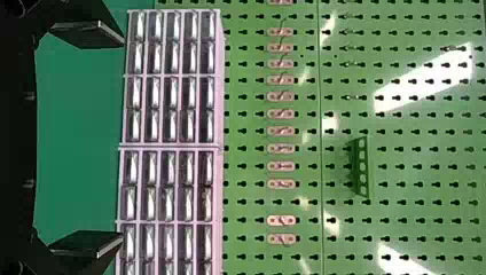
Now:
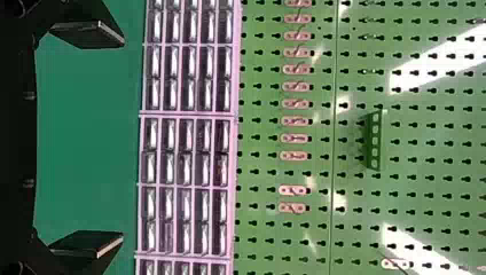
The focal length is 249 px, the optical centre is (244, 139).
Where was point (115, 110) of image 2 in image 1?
[91, 145]
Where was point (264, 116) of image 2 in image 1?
[250, 144]
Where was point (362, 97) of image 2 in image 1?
[347, 123]
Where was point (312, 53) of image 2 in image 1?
[296, 80]
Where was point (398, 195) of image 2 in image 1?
[389, 221]
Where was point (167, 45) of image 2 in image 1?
[149, 76]
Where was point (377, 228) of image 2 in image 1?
[371, 257]
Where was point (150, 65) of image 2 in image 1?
[131, 97]
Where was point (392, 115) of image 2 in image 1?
[378, 139]
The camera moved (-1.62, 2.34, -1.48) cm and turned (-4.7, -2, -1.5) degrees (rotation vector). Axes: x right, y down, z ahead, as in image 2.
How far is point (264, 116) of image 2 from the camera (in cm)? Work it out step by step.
Same point in image 1: (250, 144)
Lens distortion: small
Without the rotation = (250, 144) rotated by (4.7, 2, 1.5) degrees = (259, 124)
Disparity in y = 124 − 116 = 8 px, too small to triangulate
Estimated depth ≈ 72.0 cm
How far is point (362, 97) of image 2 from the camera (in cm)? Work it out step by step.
Same point in image 1: (347, 123)
Lens distortion: small
Without the rotation = (347, 123) rotated by (4.7, 2, 1.5) degrees = (359, 105)
Disparity in y = 105 − 97 = 8 px, too small to triangulate
Estimated depth ≈ 70.7 cm
